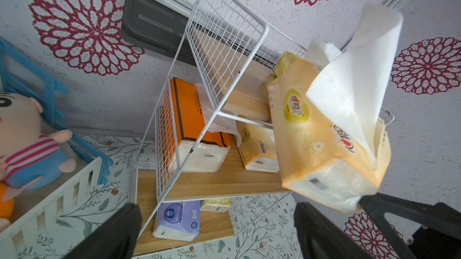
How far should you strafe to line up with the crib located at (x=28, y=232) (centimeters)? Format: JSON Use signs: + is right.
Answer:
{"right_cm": -32.5}
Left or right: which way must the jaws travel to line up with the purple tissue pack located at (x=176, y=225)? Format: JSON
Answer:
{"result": "left"}
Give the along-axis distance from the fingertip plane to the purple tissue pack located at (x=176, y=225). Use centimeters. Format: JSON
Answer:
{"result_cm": 18.4}
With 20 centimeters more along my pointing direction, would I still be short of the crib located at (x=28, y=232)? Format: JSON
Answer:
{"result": false}
